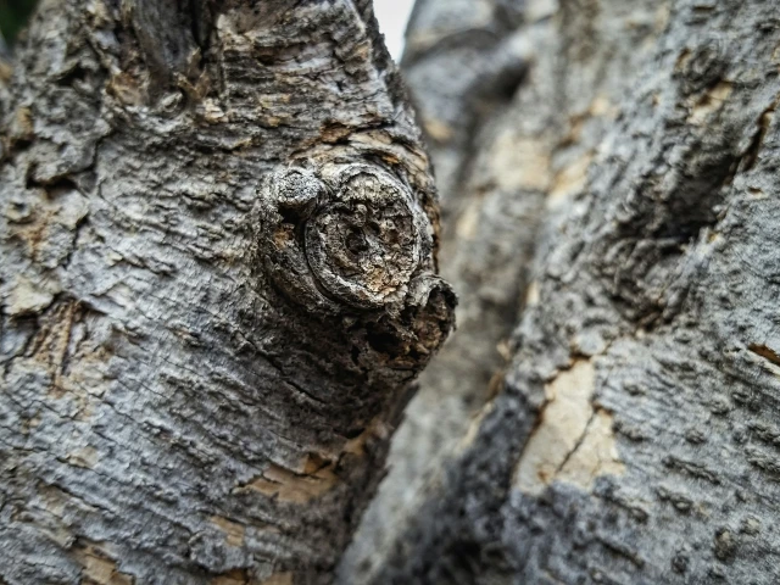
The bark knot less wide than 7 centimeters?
Yes
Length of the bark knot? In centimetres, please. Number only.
5.3
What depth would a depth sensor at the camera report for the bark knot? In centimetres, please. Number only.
18.7
